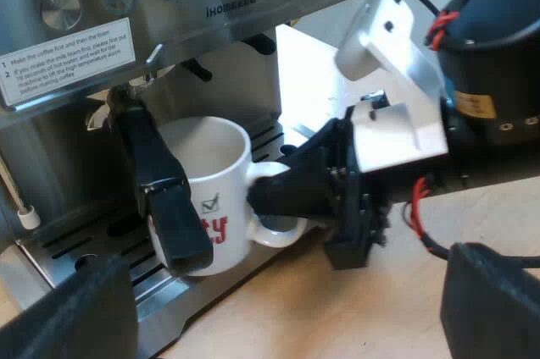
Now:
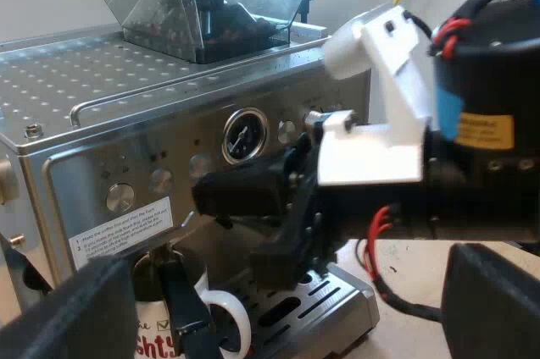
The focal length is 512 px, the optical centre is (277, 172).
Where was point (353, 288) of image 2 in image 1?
hidden
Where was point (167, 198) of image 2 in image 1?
[126, 20]
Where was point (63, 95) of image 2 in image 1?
out of view
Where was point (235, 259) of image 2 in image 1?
hidden
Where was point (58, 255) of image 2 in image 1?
out of view
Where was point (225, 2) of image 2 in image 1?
out of view
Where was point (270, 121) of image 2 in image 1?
out of view
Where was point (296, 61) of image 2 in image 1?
out of view
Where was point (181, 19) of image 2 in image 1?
out of view
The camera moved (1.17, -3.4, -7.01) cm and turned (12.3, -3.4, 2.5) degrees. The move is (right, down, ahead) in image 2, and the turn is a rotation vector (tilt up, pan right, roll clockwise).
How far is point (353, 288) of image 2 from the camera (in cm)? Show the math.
Match in image 1: hidden, so can't triangulate
Depth by eye ≈ 56.8 cm
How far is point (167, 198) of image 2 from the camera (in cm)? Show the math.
Match in image 1: (126, 20)
Lens distortion: small
Corrected for the turn = (126, 20) rotated by (-12.3, 3.4, -2.5) degrees = (160, 141)
Parallax in y = 141 - 198 = -57 px
Pixels from centre = 141 - 172 = -31 px
Depth = (focal length · move down - pixels from centre · move ahead) / parallax = (512 · (-3.4) - (-31) · (-7.01)) / (-57) = (-1740.8 - 217.31) / (-57) = -1958.11 / (-57) = 34.4 cm
